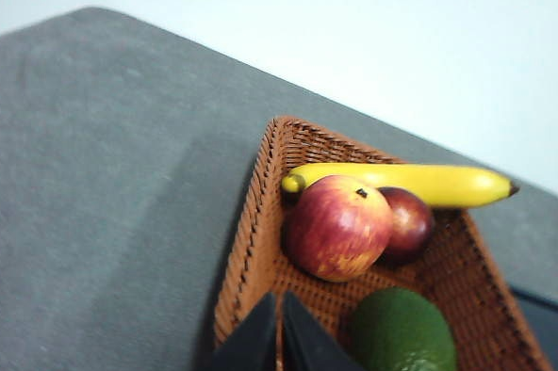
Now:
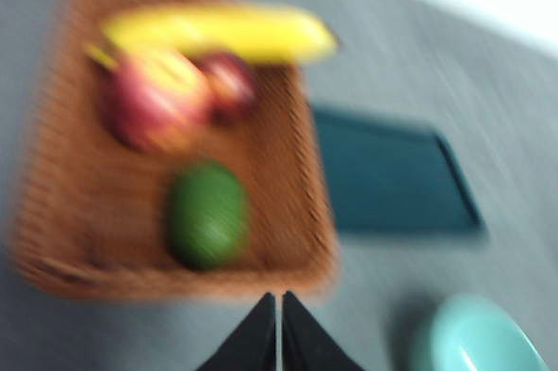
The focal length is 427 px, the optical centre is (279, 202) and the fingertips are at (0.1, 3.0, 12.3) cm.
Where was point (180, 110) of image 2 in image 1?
[364, 227]
